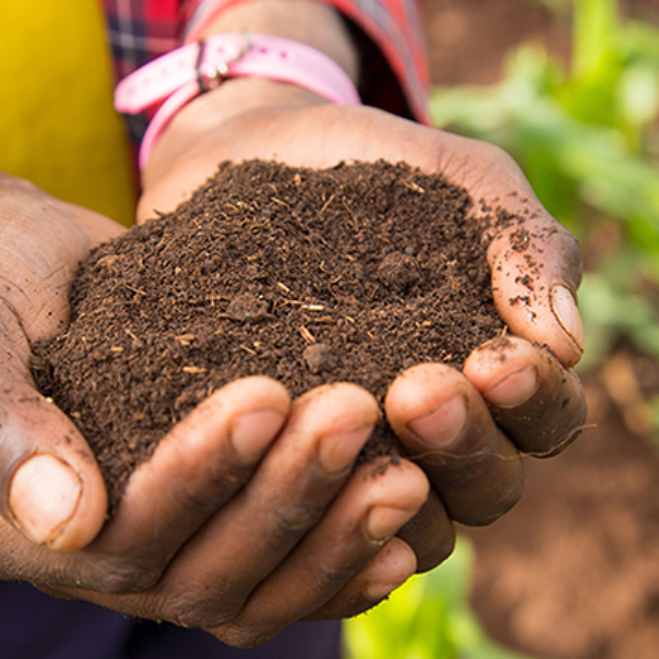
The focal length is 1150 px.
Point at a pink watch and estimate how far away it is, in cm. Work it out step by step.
Location: (219, 68)
Opposite edges: (117, 92), (331, 59)
Size in pixels = √((331 - 117)² + (92 - 59)²) = 217 px
Physical size ≈ 6.5 cm
Depth = focal length × physical size / size in pixels = 1150 × 6.5 / 217 = 34.4 cm
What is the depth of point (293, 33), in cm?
35.6
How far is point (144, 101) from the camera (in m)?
0.34
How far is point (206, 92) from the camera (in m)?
0.35
